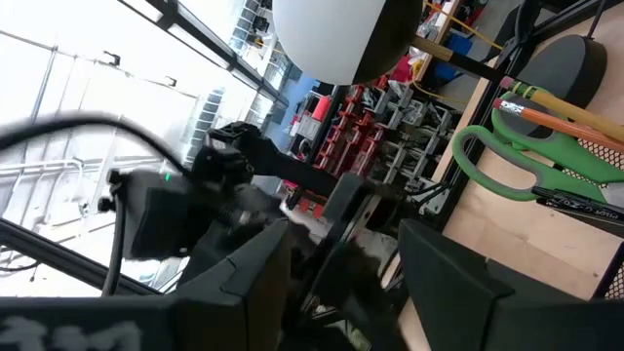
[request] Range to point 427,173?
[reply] around 212.6 centimetres
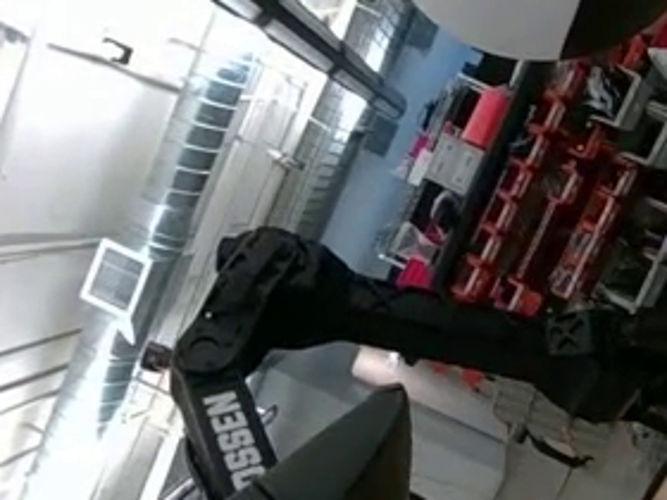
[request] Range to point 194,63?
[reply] around 422.5 centimetres
